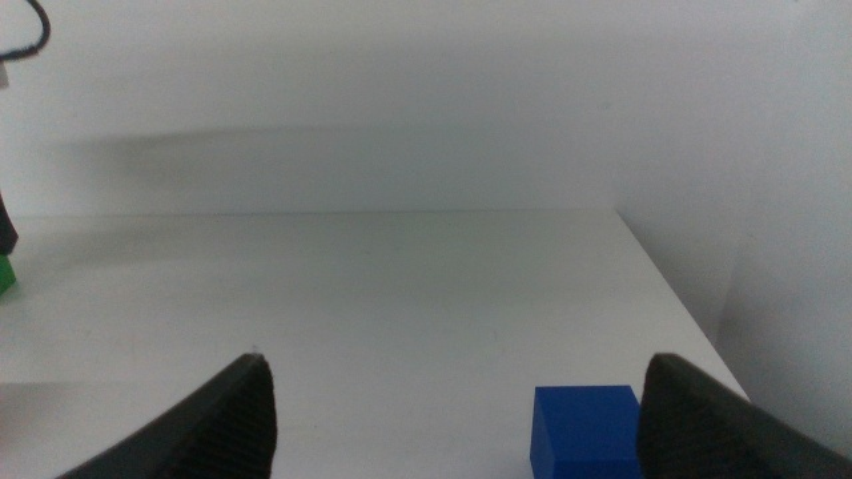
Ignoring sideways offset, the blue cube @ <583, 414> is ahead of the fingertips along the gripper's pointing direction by 0.144 metres.
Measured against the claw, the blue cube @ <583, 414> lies right.
